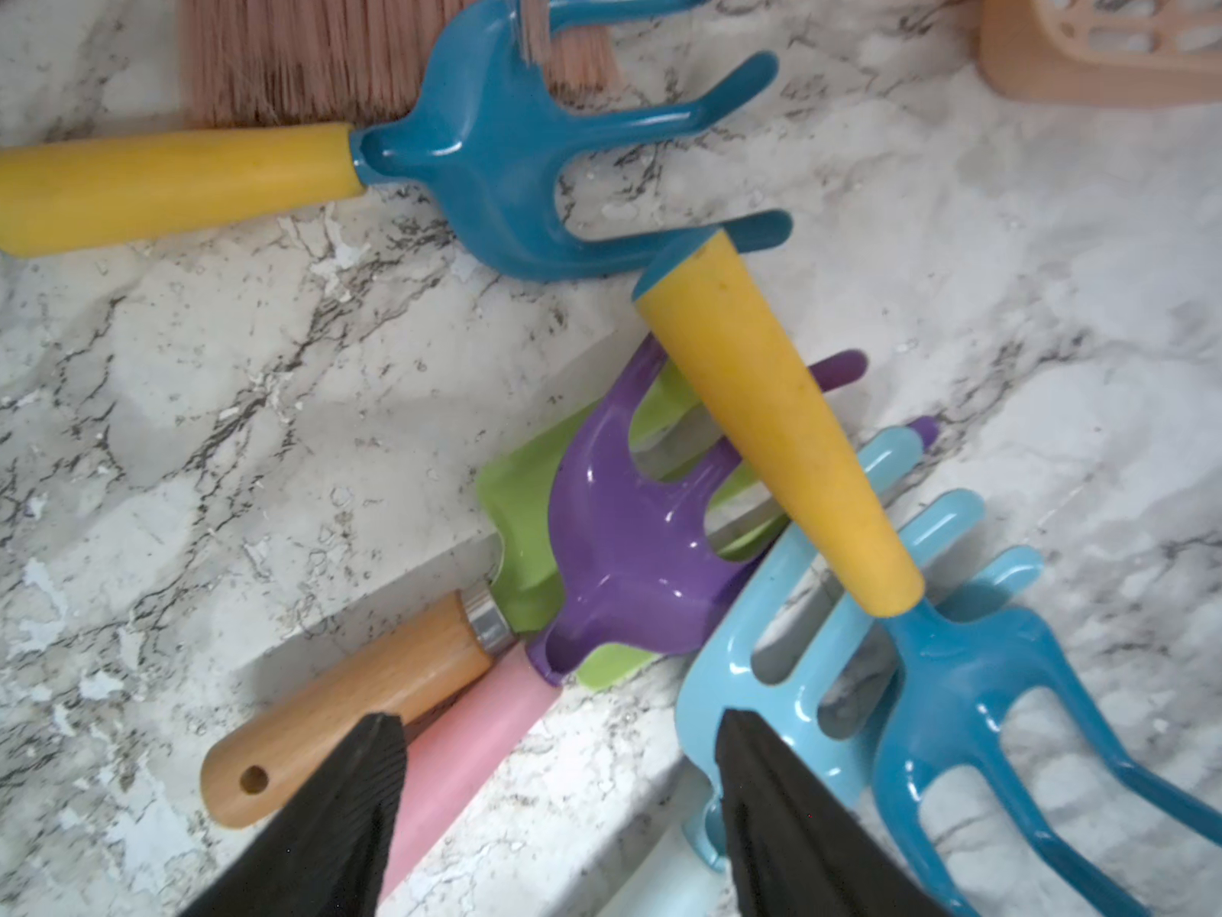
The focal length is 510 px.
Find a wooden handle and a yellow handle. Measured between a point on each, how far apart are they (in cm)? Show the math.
Wooden handle: at (427, 657), depth ≈ 13.4 cm
Yellow handle: at (70, 196), depth ≈ 13.2 cm
Offset across the image ≈ 14.5 cm
Depth offset = 13.4 − 13.2 = 0.2 cm
Total distance = √(offset across the image² + depth offset²) = √(14.5² + 0.2²) = 14.5 cm
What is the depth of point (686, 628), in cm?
14.2
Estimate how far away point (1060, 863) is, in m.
0.152
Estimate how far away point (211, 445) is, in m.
0.154
